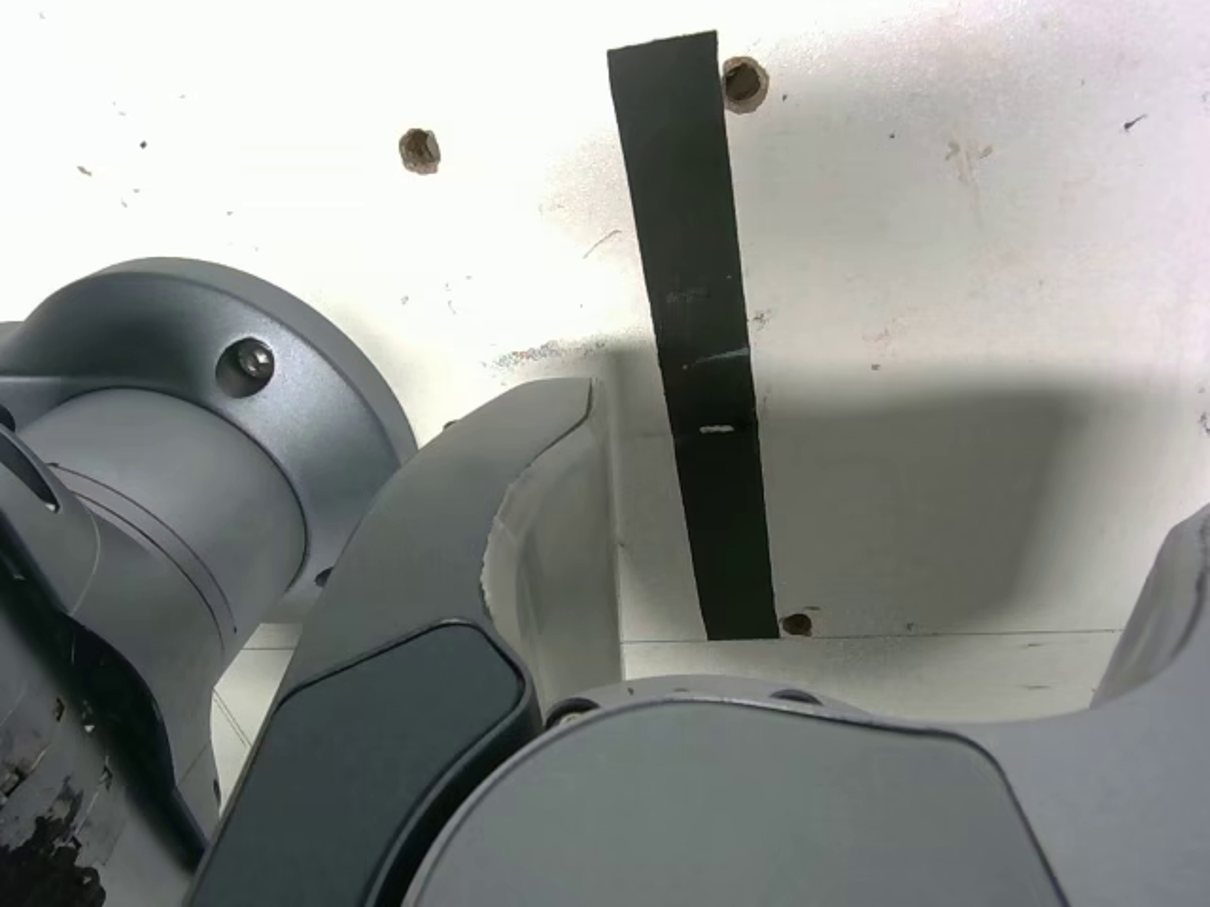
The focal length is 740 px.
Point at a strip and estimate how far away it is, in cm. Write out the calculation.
Position in the image: (704, 378)
Endpoints: (656, 343), (748, 333)
Span in pixels = √((748 − 656)² + (343 − 333)²) = 93 px
Physical span ≈ 2.0 cm
Depth = focal length × physical span / span in pixels = 740 × 2.0 / 93 = 15.9 cm
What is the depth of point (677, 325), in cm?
16.1
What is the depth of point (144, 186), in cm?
16.0
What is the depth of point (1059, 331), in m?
0.149
